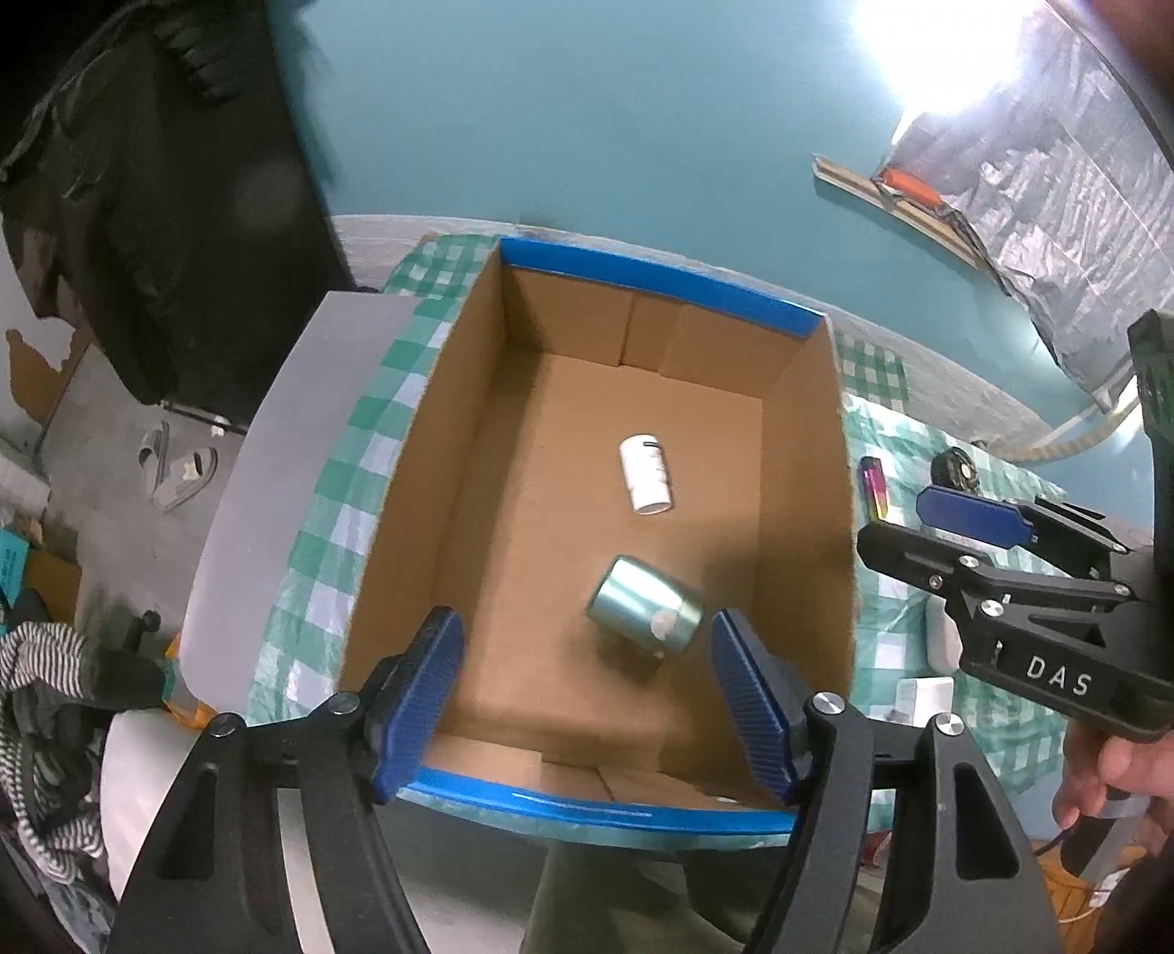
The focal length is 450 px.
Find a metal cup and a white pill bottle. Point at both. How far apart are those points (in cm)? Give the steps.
Metal cup: pixel (644, 615), depth ≈ 24.6 cm
White pill bottle: pixel (644, 476), depth ≈ 29.4 cm
Offset in the image plane ≈ 8.0 cm
Depth offset = 29.4 − 24.6 = 4.8 cm
Total distance = √(offset in the image plane² + depth offset²) = √(8.0² + 4.8²) = 9.3 cm
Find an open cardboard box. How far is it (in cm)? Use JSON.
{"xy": [808, 470], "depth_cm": 25.2}
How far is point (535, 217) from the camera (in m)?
0.790
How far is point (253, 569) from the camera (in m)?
0.265
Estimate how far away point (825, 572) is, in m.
0.211
